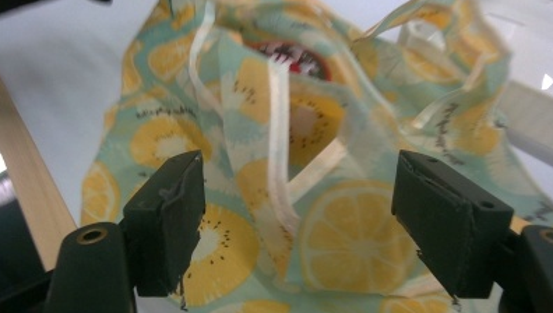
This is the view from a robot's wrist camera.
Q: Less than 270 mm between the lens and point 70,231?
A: yes
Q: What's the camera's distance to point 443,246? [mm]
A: 77
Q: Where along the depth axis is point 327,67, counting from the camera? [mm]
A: 160
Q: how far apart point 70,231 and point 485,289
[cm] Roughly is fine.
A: 23
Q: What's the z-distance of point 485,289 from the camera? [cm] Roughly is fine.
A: 7
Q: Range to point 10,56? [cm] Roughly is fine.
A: 31
